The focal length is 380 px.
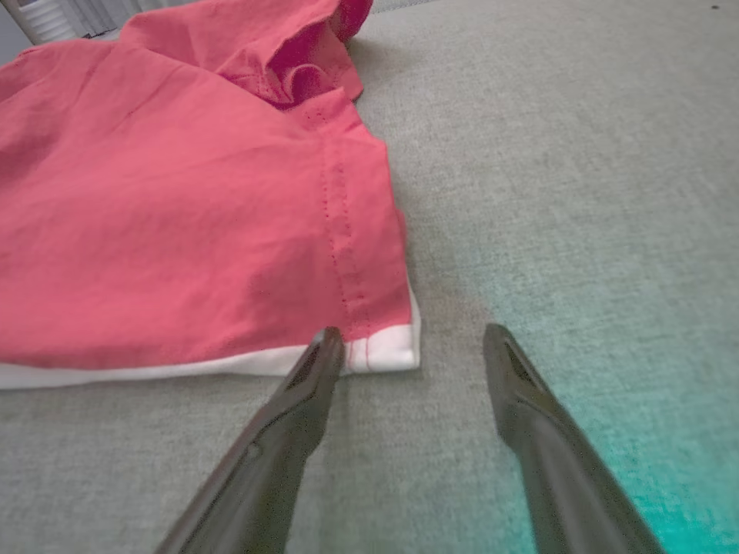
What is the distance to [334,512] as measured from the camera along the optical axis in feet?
0.28

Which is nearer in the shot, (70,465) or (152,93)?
(70,465)

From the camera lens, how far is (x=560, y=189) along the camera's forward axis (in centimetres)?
12.1

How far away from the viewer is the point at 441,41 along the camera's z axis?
21.9cm

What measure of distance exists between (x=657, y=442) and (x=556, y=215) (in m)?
0.07

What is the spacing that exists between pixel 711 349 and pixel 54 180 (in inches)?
8.98

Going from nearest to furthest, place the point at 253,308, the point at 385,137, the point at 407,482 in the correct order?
1. the point at 407,482
2. the point at 253,308
3. the point at 385,137

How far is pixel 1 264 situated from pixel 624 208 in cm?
20.8

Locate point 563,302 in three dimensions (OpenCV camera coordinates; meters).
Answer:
(0.053, 0.007, 0.098)

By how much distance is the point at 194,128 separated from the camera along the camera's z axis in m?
0.15

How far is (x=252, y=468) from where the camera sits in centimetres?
6.9

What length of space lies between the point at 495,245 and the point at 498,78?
102 mm

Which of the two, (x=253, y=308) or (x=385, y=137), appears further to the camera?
(x=385, y=137)

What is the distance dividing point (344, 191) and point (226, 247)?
37 millimetres

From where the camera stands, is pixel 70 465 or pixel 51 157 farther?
pixel 51 157

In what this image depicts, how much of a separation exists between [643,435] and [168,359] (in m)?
0.12

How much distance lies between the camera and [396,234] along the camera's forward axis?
0.10 metres

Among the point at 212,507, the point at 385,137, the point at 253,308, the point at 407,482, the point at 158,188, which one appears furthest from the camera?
the point at 385,137

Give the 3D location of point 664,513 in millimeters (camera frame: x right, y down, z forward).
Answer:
(60, 48, 66)

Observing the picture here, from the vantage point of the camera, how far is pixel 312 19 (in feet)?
0.59

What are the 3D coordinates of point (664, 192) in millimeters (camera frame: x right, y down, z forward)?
(91, -27, 110)

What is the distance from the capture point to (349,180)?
0.11 meters

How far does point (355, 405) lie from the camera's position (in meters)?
0.10
